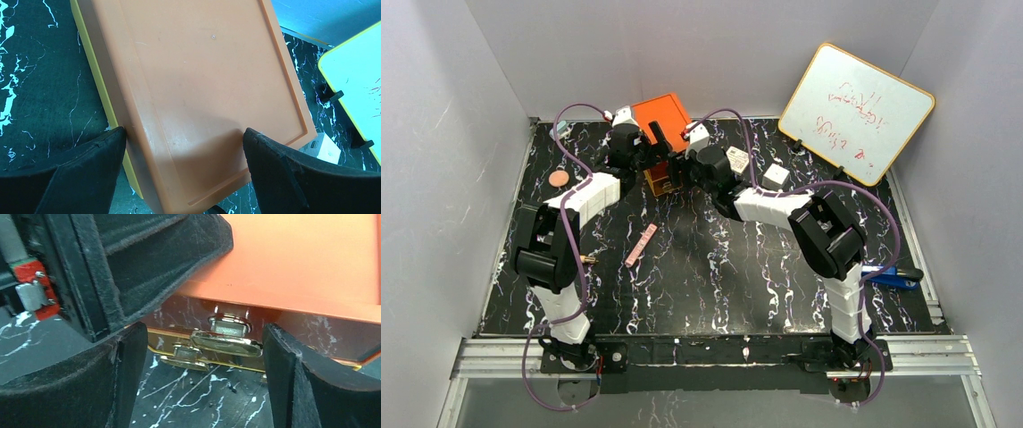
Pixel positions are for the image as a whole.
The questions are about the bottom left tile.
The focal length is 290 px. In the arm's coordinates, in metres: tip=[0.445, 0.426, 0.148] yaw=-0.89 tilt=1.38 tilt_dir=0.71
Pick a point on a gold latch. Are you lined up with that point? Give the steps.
Gold latch: pixel (225, 342)
Where the gripper would land if lowered vertically: (202, 328)
Error right in the image ≈ 0.011 m
Error up in the image ≈ -0.006 m
Image right, in the arm's axes = (cos(yaw), sin(yaw)) = (cos(-0.89), sin(-0.89)) = (0.629, -0.777)
Image up, in the arm's axes = (-sin(yaw), cos(yaw)) = (0.777, 0.629)
Move = error right * image right + error up * image up = 0.011 * (0.629, -0.777) + (-0.006) * (0.777, 0.629) = (0.002, -0.012) m
New position = tip + move = (0.445, 0.426) + (0.002, -0.012) = (0.447, 0.414) m
Length of the move = sqrt(0.002^2 + (-0.012)^2) = 0.012 m
Lined up (within 0.02 m)? 0.012 < 0.02, so yes
